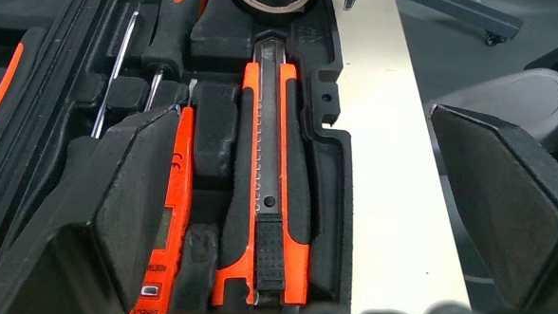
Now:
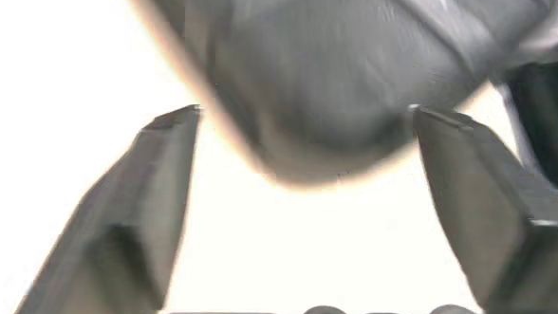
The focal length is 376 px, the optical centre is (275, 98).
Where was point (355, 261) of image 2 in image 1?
out of view
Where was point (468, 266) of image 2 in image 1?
on the gripper
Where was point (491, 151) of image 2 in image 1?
on the gripper
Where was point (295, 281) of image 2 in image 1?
out of view
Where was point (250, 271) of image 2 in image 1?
out of view
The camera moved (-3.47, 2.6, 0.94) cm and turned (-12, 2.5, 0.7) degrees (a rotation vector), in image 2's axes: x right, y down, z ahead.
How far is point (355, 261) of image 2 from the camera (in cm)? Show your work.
Same point in image 1: out of view, so can't triangulate
Estimated depth ~ 14.6 cm
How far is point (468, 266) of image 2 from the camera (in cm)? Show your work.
Same point in image 1: it moves with the camera, so can't triangulate
Estimated depth ~ 8.3 cm
